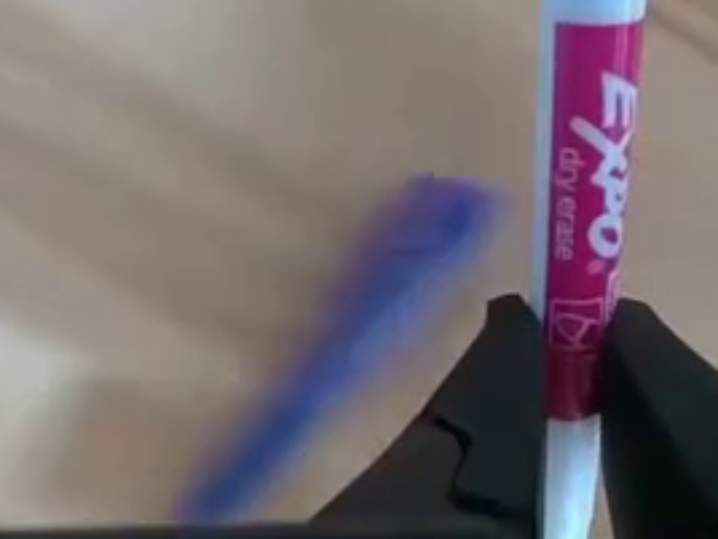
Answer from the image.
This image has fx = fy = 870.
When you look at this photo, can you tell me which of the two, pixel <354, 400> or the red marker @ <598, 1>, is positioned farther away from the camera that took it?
Pixel <354, 400>.
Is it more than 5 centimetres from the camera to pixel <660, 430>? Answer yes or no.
Yes.
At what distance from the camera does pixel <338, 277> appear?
Roughly 14.9 centimetres.
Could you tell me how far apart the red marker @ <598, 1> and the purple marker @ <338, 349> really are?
Roughly 9.1 centimetres.
